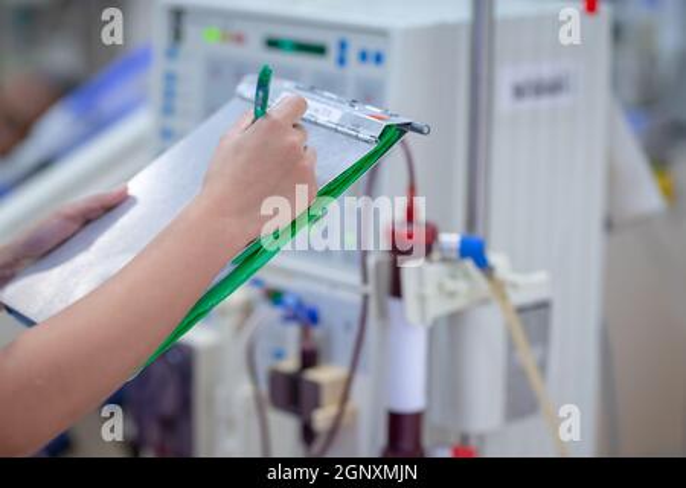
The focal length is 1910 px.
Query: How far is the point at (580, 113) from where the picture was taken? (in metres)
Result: about 2.40 m
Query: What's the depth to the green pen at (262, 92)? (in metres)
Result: about 1.70 m
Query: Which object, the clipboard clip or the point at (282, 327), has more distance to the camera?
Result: the point at (282, 327)
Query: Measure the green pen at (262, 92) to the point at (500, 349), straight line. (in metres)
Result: about 0.60 m
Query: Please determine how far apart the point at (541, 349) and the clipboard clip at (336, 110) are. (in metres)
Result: about 0.57 m
